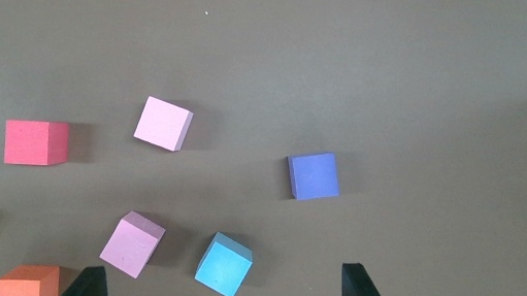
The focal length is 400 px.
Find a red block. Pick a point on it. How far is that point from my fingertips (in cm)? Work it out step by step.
Where the fingertips would meet: at (224, 271), depth ≈ 16.4 cm
Red block: at (34, 142), depth ≈ 54.5 cm
Forward = object depth - fingertip depth = 54.5 - 16.4 = 38.1 cm
Right of the fingertips ≈ -28.7 cm
Down from the fingertips ≈ -3.7 cm
Straight-line distance = √(forward² + right² + down²) = √(38.1² + (-28.7)² + (-3.7)²) = 47.8 cm
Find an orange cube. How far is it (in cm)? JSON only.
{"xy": [27, 290], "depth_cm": 54.4}
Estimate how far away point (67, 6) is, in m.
0.612
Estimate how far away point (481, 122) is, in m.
0.623
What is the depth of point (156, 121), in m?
0.549
